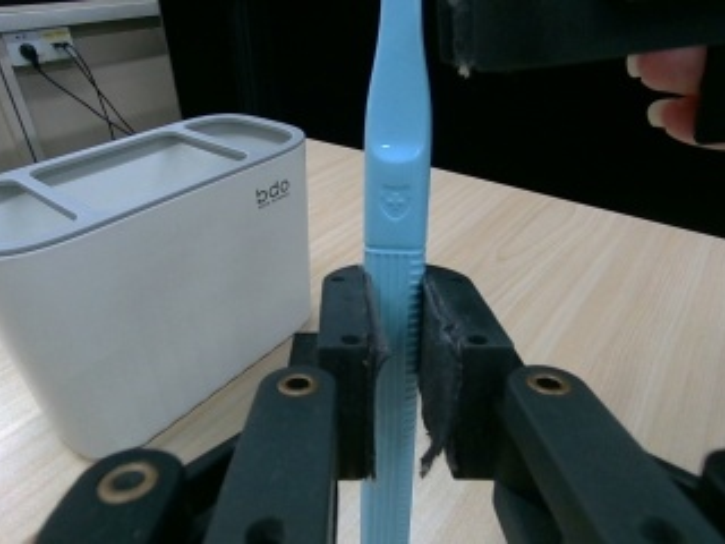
How much distance separates the camera from the toothbrush at (395, 171), in inches?

3.1

How far away does the point at (53, 23) sit from the point where this was shot, in inches?

48.5

What depth does the camera see the point at (705, 413) at, in inches?

9.5

